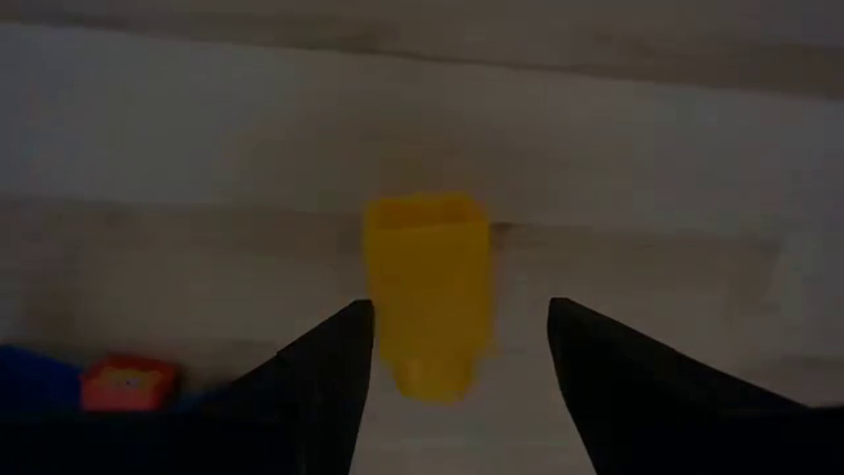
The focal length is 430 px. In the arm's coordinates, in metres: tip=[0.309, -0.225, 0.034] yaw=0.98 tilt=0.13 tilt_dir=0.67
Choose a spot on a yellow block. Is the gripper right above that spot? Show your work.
Yellow block: pixel (425, 293)
Spot straight below the gripper: (460, 303)
Error right in the picture: about -0.009 m
Error up in the picture: about 0.003 m
Picture right, in the arm's axes = (cos(yaw), sin(yaw)) = (cos(0.98), sin(0.98)) = (0.557, 0.830)
Picture up, in the arm's axes = (-sin(yaw), cos(yaw)) = (-0.830, 0.557)
Move = error right * picture right + error up * picture up = -0.009 * (0.557, 0.830) + 0.003 * (-0.830, 0.557) = (-0.008, -0.006) m
Goal = tip + move = (0.309, -0.225) + (-0.008, -0.006) = (0.301, -0.231) m
Distance to move = sqrt((-0.008)^2 + (-0.006)^2) = 0.010 m
Lined up (within 0.02 m)? 0.010 < 0.02, so yes
